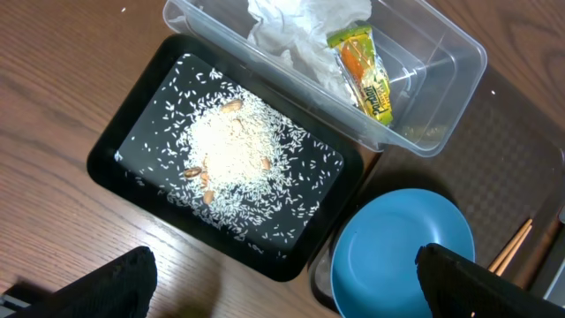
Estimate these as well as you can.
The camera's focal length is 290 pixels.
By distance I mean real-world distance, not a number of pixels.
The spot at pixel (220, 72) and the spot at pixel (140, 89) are 9 cm apart.
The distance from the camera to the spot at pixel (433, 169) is 41 cm.
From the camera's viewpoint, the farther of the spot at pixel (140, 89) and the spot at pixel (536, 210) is the spot at pixel (536, 210).
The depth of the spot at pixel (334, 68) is 34 cm.
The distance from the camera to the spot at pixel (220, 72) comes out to 35 cm.
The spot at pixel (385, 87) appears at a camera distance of 36 cm.
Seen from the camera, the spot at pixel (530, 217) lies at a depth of 45 cm.
